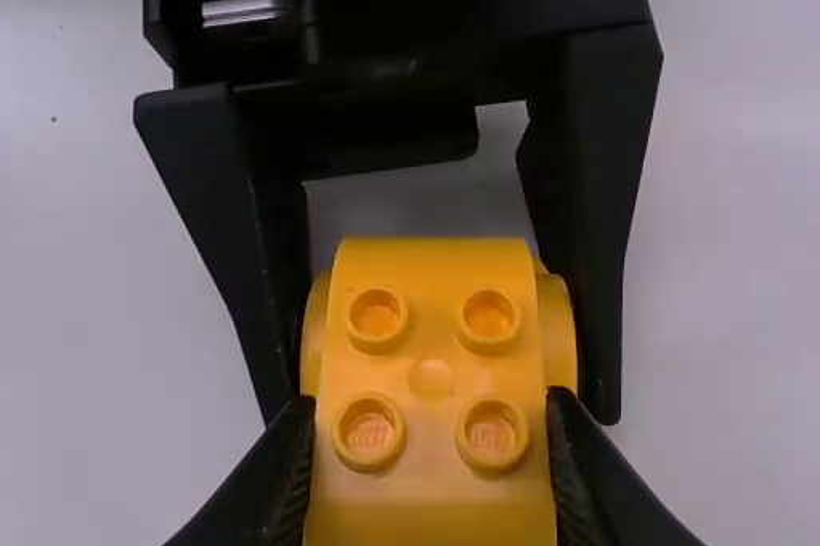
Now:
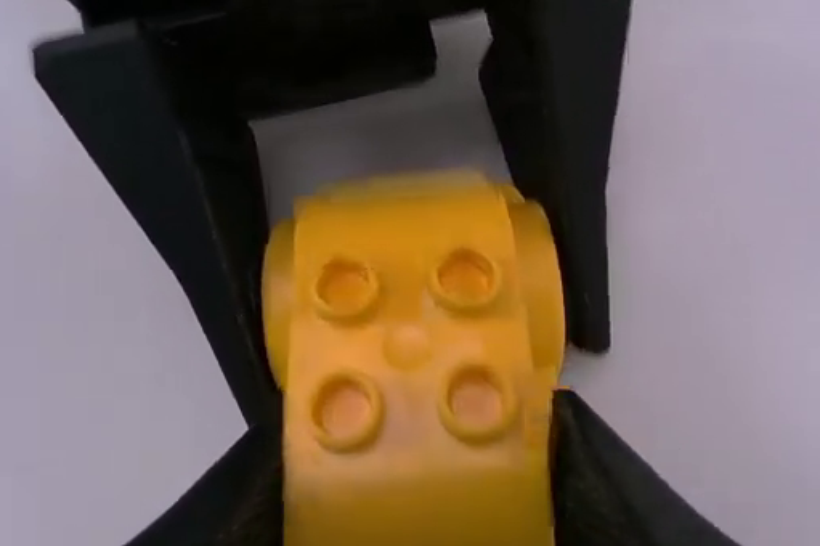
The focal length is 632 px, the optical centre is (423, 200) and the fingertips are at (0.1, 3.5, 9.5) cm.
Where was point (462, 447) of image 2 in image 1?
[477, 477]
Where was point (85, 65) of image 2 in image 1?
[176, 116]
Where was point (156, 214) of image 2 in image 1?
[217, 249]
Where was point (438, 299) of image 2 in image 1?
[462, 336]
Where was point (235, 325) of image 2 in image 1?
[273, 355]
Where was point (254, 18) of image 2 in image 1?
[321, 89]
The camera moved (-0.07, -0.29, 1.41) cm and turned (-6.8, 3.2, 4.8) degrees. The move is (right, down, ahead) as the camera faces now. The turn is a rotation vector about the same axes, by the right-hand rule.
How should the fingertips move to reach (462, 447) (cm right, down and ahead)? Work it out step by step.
Match in image 1: (477, 477)
Lens distortion: small
With the camera's turn undone = (477, 477) rotated by (6.8, -3.2, -4.8) degrees = (459, 387)
Disparity in y = 387 − 447 = -60 px
Pixels from centre = 387 − 200 = 187 px
Depth = (focal length × move down − pixels from centre × move ahead) / disparity = (632 × (-0.29) − 187 × 1.41) / (-60) = (-183.28 − 263.67) / (-60) = -446.95 / (-60) = 7.4 cm
Right of the camera = (x − centre x) × depth / focal length = (462 − 423) × 7.4 / 632 = 0.5 cm
Down from the camera = (y − centre y) × depth / focal length = (447 − 200) × 7.4 / 632 = 2.9 cm
Offset = (right, down, depth) − fingertips = (0.5, 2.9, 7.4) − (0.1, 3.5, 9.5) = (0.4, -0.6, -2.1) cm
Between the fingers? maybe
